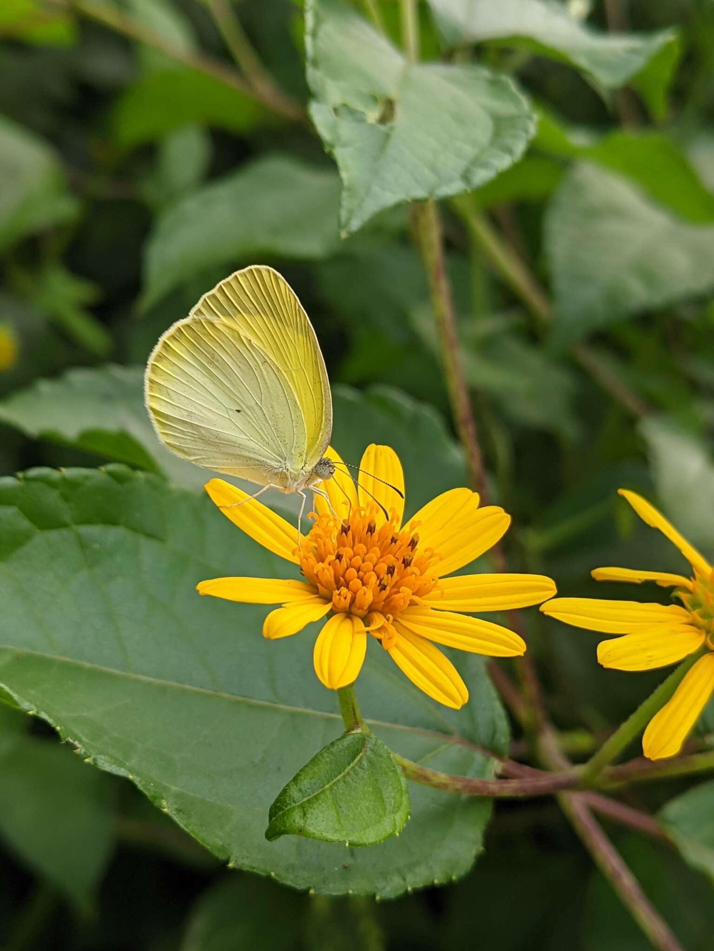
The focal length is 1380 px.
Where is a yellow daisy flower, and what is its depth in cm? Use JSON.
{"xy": [383, 576], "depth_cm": 12.3}
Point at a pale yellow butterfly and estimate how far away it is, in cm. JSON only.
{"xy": [246, 385], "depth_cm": 14.7}
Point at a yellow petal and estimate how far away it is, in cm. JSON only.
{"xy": [612, 615], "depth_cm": 12.1}
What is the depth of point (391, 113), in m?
0.13
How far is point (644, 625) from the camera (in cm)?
12.2
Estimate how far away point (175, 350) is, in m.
0.14
